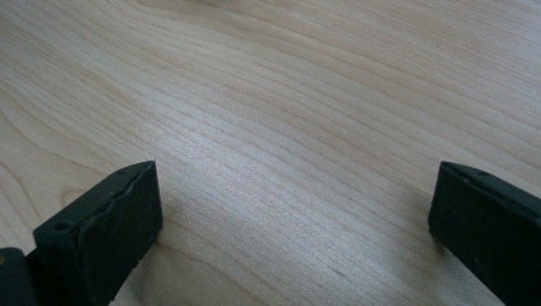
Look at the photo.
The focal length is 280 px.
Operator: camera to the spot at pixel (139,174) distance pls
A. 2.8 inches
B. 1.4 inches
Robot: A.
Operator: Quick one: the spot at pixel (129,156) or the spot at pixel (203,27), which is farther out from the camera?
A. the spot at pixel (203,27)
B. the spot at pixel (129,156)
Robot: A.
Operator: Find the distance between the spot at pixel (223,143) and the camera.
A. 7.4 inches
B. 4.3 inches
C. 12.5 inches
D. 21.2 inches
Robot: B.
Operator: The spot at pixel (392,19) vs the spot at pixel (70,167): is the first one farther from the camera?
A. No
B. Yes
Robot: B.
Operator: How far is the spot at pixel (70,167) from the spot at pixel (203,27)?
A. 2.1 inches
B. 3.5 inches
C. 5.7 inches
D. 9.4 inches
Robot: B.
